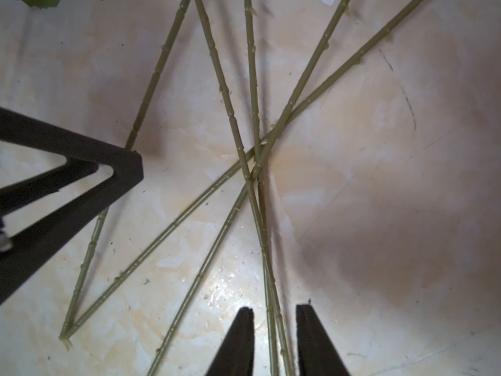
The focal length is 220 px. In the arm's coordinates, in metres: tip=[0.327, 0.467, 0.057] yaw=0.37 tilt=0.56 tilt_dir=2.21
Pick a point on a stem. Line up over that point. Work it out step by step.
Stem: at (194, 287)
Going straight down, the gripper lands at: (285, 292)
Error right in the picture ≈ -0.058 m
Error up in the picture ≈ -0.001 m
Picture right, in the arm's axes = (cos(yaw), sin(yaw)) = (cos(0.37), sin(0.37)) = (0.932, 0.362)
Picture up, in the arm's axes = (-sin(yaw), cos(yaw)) = (-0.362, 0.932)
Move = error right · picture right + error up · picture up = -0.058 · (0.932, 0.362) + (-0.001) · (-0.362, 0.932) = (-0.054, -0.022) m
Target = tip + move = (0.327, 0.467) + (-0.054, -0.022) = (0.273, 0.445) m
Distance to move = √((-0.054)² + (-0.022)²) = 0.058 m
Already lined up (within 0.02 m)? 0.058 ≥ 0.02, so no
